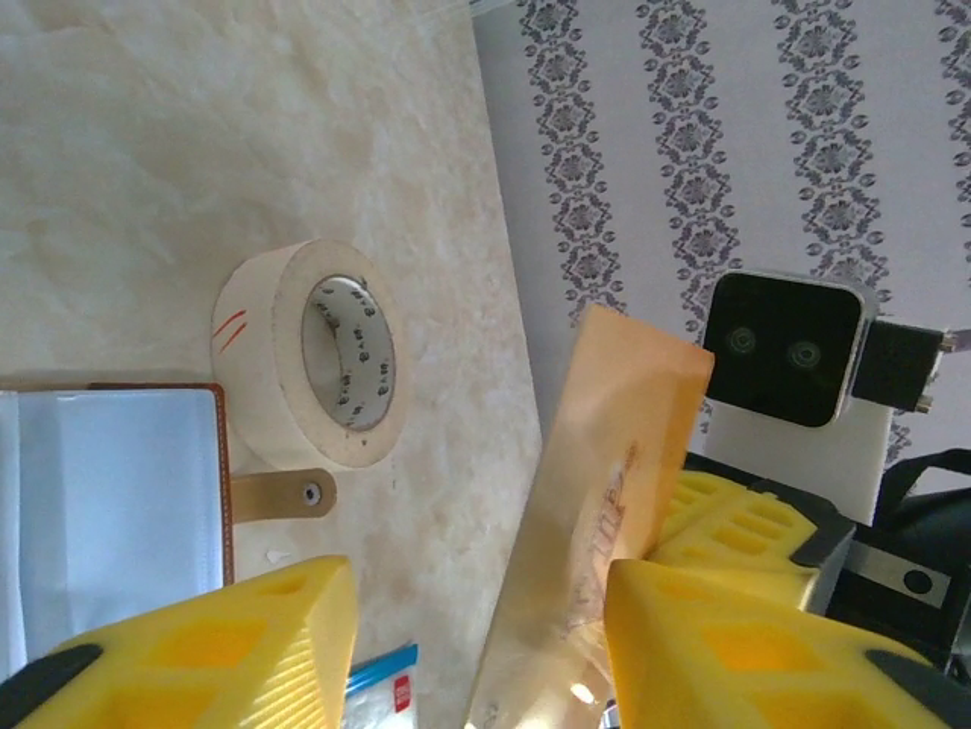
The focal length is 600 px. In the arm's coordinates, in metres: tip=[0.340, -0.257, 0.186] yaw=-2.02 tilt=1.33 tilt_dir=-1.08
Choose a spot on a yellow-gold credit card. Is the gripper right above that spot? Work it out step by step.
Yellow-gold credit card: pixel (609, 486)
Going straight down, the gripper lands at: (480, 587)
Error right in the image ~ 0.009 m
Error up in the image ~ 0.016 m
Image right, in the arm's axes = (cos(yaw), sin(yaw)) = (cos(-2.02), sin(-2.02)) = (-0.434, -0.901)
Image up, in the arm's axes = (-sin(yaw), cos(yaw)) = (0.901, -0.434)
Move = error right * image right + error up * image up = 0.009 * (-0.434, -0.901) + 0.016 * (0.901, -0.434) = (0.011, -0.015) m
Goal = tip + move = (0.340, -0.257) + (0.011, -0.015) = (0.351, -0.272) m
Length of the move = sqrt(0.011**2 + (-0.015)**2) = 0.019 m
Lined up (within 0.02 m)? 0.019 < 0.02, so yes
